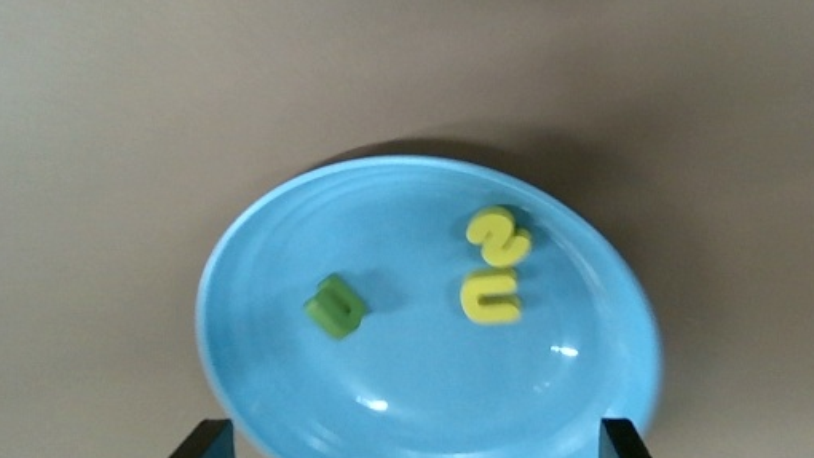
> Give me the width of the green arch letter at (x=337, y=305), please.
Approximately 0.023 m
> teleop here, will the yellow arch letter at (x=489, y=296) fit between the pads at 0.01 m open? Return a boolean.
False
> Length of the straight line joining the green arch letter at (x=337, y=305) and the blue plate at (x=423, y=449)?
Approximately 0.096 m
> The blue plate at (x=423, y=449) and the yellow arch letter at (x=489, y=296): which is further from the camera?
The blue plate
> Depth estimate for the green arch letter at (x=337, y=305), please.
Approximately 0.260 m
